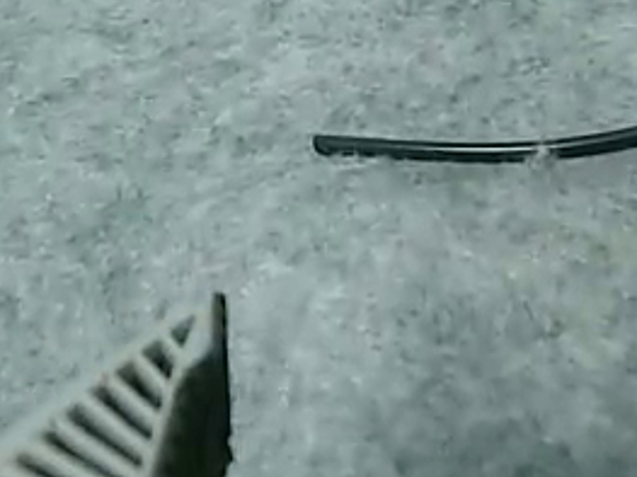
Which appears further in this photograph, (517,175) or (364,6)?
(364,6)

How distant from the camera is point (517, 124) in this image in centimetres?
22.1

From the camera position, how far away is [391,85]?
23.2cm

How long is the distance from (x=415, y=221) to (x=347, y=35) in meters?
0.053

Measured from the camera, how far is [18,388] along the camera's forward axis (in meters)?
0.210

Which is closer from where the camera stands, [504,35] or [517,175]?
[517,175]

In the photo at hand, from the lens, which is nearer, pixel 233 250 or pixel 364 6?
pixel 233 250

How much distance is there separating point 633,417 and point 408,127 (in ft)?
0.244

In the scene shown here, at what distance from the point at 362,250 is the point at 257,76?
2.06 inches

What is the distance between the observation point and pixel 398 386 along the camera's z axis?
0.197 meters

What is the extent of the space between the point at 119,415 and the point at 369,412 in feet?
0.316

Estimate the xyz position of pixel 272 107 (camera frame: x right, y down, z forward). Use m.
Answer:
(-0.010, -0.028, 0.234)

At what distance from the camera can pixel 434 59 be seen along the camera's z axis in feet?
0.768

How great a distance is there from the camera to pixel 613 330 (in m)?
0.194

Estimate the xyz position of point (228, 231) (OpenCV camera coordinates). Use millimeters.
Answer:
(-18, -2, 219)

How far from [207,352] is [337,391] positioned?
0.290 ft

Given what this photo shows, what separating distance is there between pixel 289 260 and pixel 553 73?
0.069 metres

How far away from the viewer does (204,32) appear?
249 millimetres

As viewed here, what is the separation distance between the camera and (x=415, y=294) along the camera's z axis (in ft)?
0.672

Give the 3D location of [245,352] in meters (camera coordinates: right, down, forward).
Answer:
(-0.013, 0.021, 0.205)

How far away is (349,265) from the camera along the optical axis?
0.210 meters
